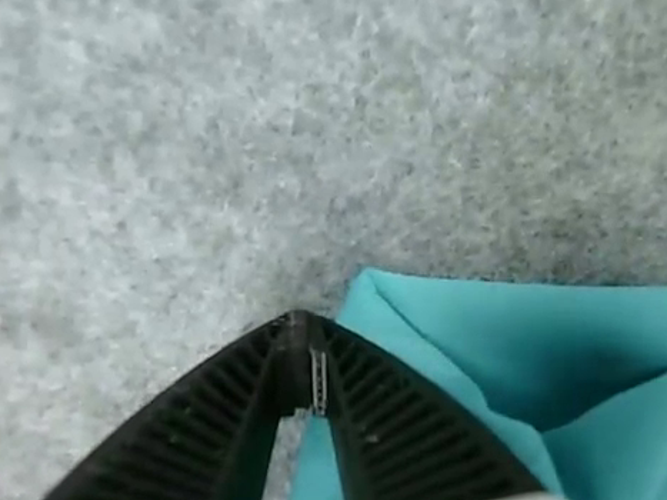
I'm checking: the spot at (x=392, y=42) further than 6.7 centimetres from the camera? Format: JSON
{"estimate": true}
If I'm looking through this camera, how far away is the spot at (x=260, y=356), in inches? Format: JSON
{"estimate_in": 4.6}
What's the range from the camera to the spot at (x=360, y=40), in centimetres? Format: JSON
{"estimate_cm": 10.7}
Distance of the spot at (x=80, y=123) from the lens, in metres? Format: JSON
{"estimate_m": 0.108}
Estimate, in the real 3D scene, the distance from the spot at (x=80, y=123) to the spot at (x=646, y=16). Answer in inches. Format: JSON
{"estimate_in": 3.8}
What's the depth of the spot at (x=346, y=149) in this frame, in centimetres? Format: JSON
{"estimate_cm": 11.3}
